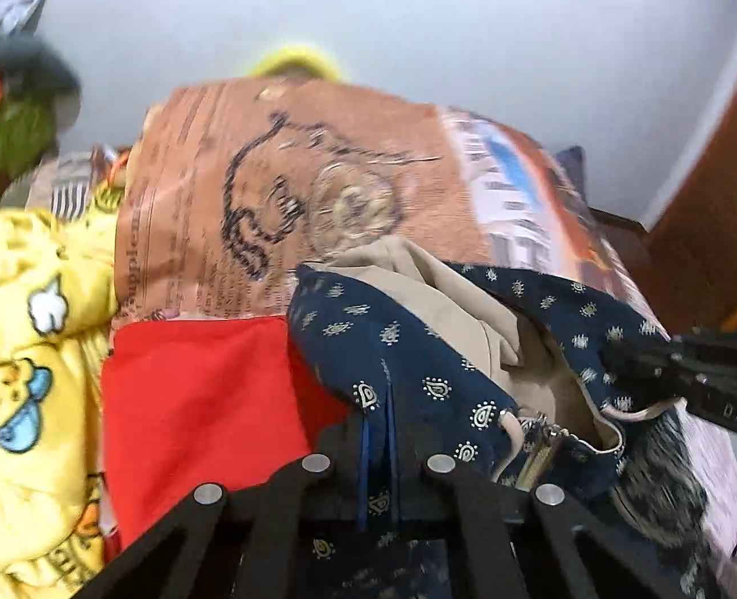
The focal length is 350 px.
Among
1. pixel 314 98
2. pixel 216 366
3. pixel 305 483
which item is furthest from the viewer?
pixel 314 98

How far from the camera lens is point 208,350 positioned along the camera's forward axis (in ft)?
0.801

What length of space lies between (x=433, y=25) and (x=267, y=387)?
1219mm

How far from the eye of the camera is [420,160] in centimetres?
45.7

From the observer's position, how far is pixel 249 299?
0.348 metres

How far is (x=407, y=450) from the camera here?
0.268ft

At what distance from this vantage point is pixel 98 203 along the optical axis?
292 millimetres

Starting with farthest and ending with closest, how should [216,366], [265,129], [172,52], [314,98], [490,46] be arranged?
[490,46] → [172,52] → [314,98] → [265,129] → [216,366]

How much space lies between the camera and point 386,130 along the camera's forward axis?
465 millimetres

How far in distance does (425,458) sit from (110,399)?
0.772ft

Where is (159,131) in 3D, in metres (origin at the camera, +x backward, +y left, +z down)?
(-0.298, 0.228, -0.183)

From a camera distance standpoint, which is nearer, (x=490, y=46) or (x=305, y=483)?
(x=305, y=483)

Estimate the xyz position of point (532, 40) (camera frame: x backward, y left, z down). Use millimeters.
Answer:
(-920, -597, -966)

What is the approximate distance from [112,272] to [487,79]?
1.324m

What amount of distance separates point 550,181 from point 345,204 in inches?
14.87

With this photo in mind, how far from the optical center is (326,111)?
425 mm

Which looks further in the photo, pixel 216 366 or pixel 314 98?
pixel 314 98

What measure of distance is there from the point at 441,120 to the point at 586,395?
50.5cm

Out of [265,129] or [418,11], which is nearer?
[265,129]

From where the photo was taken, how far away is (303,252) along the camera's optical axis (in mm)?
378

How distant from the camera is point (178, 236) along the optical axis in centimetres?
28.8

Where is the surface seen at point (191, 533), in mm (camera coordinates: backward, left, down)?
(-49, 34, 44)

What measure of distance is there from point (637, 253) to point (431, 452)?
2237 millimetres
